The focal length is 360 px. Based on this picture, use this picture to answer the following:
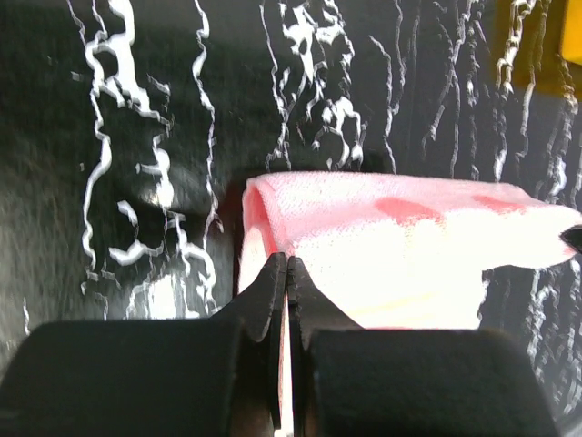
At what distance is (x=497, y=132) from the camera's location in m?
0.32

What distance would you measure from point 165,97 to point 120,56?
2.5 centimetres

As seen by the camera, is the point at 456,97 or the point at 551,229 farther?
the point at 456,97

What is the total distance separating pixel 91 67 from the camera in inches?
6.11

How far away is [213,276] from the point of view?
0.20 metres

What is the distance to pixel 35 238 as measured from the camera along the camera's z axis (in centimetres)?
15.4

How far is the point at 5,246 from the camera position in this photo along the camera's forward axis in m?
0.15

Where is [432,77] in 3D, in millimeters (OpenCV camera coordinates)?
(105, -108, 265)

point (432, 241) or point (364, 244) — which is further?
point (432, 241)

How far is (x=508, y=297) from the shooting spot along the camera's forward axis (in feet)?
1.24

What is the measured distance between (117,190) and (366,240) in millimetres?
123

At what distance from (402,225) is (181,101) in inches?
5.15

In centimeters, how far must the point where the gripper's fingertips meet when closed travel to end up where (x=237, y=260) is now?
6.4

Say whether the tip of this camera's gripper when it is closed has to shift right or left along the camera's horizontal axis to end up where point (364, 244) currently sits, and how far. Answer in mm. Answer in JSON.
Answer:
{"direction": "right", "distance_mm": 38}

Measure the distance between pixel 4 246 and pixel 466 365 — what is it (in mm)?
181

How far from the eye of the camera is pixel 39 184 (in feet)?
0.50

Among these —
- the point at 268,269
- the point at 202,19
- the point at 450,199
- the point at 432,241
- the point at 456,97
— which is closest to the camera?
the point at 268,269

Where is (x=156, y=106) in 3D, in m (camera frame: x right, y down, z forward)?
(-0.066, -0.056, 0.171)

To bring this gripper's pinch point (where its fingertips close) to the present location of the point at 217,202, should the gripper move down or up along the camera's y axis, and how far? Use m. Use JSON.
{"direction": "up", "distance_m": 0.030}

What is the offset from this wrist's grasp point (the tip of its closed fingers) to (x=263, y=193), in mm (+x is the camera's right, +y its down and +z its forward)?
(-13, -34, 29)

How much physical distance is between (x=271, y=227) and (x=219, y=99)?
0.07 m

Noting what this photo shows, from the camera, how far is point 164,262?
0.18 meters

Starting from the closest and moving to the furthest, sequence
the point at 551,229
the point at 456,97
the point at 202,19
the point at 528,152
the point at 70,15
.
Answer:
the point at 70,15, the point at 202,19, the point at 551,229, the point at 456,97, the point at 528,152

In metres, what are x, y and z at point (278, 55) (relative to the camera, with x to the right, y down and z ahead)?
(-0.008, -0.094, 0.199)

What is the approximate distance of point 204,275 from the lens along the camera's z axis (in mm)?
197

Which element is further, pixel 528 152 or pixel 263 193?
pixel 528 152

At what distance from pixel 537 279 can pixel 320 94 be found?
0.36 meters
